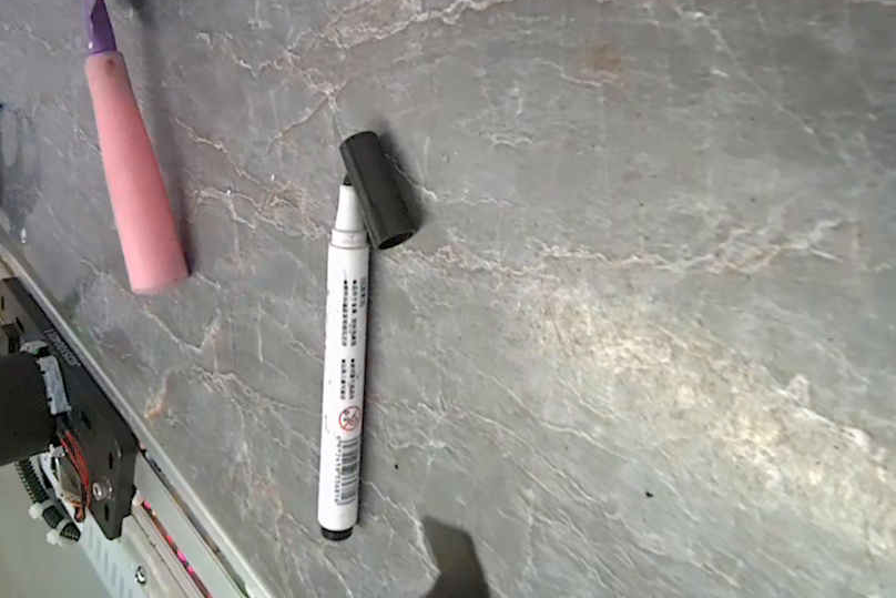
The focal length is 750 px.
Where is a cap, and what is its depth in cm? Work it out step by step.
Location: (388, 208)
Edge pixels: (359, 132), (399, 244)
Span in pixels = sqrt((399 - 359)^2 + (244 - 132)^2) = 119 px
True span ≈ 3.6 cm
Distance from the camera = focal length * true span / span in pixels = 750 * 3.6 / 119 = 22.7 cm
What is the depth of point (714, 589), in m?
0.177
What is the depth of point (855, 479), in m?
0.152
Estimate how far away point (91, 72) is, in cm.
32.9
